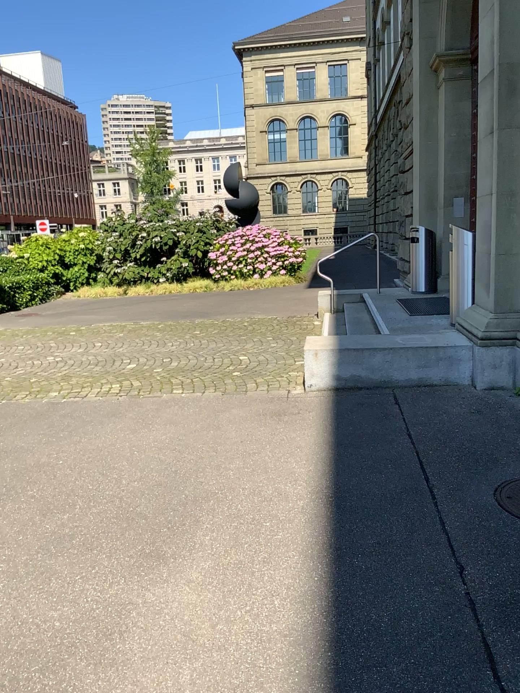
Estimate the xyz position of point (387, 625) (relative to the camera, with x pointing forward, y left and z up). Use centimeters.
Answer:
(221, -49, -110)

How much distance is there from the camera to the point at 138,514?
10.6 feet

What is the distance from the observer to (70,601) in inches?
97.8

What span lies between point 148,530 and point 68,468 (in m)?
1.11

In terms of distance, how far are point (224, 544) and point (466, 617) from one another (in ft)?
3.85

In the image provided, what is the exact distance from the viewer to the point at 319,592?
246 cm

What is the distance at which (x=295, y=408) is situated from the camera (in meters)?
4.95

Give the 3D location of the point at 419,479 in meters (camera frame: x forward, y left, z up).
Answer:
(3.41, -0.95, -0.83)

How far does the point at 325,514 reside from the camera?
312 centimetres

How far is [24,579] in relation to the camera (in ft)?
8.71

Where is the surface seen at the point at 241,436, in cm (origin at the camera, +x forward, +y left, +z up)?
(436, 13, -73)

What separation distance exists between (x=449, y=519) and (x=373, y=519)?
0.38 m

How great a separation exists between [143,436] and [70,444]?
538mm

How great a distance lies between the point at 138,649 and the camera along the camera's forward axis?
2.17 m

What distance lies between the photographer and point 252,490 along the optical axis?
3465 millimetres

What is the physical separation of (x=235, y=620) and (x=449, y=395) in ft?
10.5

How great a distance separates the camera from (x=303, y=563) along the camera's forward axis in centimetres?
269
